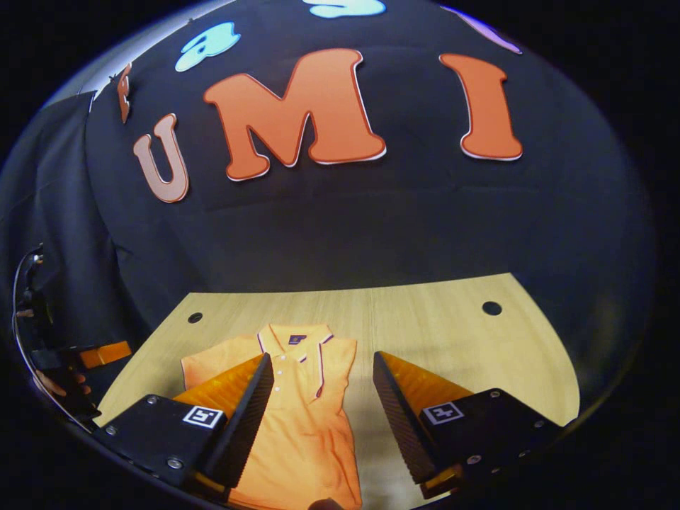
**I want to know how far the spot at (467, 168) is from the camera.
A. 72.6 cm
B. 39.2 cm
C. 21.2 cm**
B

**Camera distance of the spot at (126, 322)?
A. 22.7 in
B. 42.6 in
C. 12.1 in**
A

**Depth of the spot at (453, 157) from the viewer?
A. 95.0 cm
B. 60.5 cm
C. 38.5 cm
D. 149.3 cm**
C

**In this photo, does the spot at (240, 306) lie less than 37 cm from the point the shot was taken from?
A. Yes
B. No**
B

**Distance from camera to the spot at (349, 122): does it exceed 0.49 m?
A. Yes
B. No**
B

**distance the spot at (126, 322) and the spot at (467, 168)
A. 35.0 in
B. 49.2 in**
B

